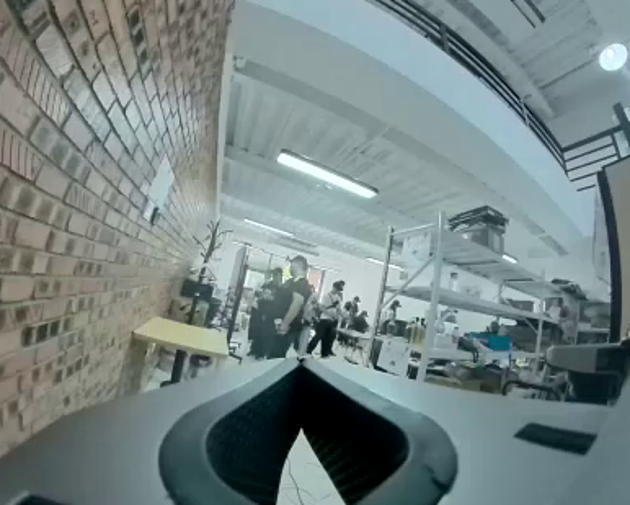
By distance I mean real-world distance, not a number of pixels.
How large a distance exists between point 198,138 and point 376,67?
119.7 cm

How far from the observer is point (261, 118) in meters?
2.35

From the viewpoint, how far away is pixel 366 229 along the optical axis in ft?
13.53

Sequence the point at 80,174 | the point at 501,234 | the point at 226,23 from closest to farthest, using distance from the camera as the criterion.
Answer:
the point at 80,174, the point at 226,23, the point at 501,234

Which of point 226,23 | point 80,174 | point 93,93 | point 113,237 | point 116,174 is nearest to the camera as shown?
point 93,93

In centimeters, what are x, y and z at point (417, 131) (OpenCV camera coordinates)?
(74.4, -86.0, 158.7)

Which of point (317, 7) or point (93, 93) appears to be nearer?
point (93, 93)

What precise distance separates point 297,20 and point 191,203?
1.62 meters

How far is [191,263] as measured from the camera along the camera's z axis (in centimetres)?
316.8

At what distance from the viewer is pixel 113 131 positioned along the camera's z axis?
1.692ft

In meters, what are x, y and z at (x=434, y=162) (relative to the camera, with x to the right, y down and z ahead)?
(1.233, -0.900, 2.286)

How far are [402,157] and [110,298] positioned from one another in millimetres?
2753

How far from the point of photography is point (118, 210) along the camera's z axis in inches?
28.22

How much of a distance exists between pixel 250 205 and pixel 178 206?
250.0cm

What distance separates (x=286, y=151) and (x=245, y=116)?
26.49 inches

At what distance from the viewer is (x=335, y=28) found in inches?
40.08

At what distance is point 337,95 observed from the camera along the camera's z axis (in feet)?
4.68

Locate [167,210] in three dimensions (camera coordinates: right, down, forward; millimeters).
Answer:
(-886, -246, 1324)

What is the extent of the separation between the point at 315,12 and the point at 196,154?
46.63 inches

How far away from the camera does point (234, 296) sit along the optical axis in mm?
3500

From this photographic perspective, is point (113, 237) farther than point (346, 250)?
No

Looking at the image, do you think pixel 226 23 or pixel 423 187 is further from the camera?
pixel 423 187

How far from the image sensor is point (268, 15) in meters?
0.94
